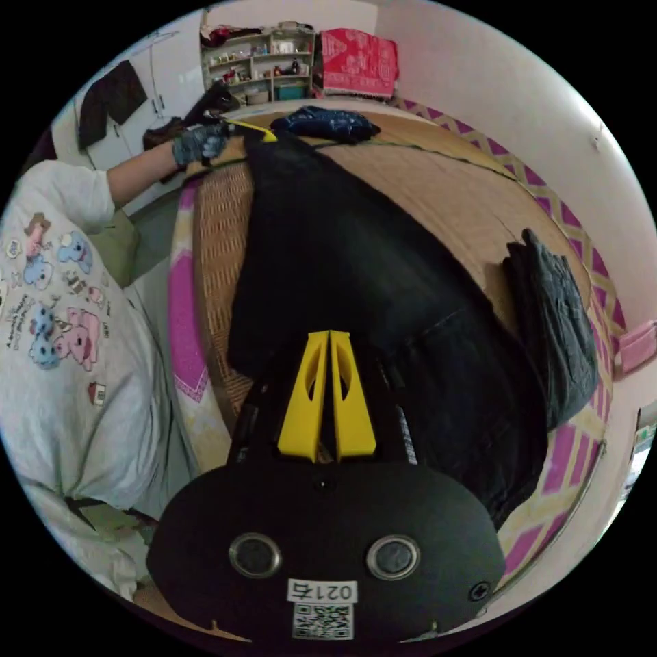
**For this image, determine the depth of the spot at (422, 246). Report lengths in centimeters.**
30.7 cm

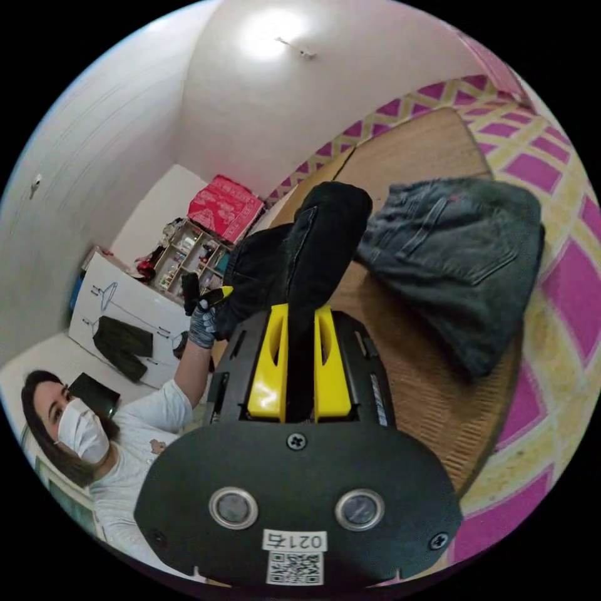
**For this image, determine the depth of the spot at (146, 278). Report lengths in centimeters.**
230.1 cm

